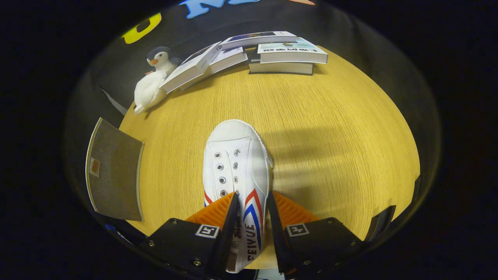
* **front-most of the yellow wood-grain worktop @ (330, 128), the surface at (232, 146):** the surface at (232, 146)
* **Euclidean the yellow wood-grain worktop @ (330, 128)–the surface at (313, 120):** 3.5 centimeters
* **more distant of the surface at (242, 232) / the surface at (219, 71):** the surface at (219, 71)
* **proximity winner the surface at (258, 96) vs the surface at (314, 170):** the surface at (314, 170)
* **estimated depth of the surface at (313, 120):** 20.0 centimeters
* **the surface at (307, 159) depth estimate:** 17.9 centimeters
